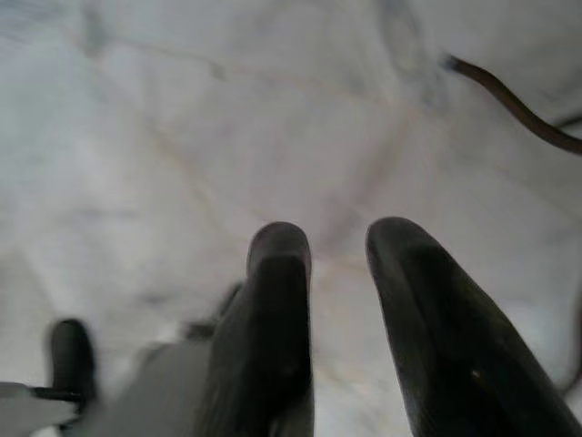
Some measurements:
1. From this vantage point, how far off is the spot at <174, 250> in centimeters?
64.2
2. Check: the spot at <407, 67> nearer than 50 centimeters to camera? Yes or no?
no
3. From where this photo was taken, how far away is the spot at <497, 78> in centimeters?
74.7
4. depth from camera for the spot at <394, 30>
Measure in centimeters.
68.5
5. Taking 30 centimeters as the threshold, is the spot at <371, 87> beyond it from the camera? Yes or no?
yes
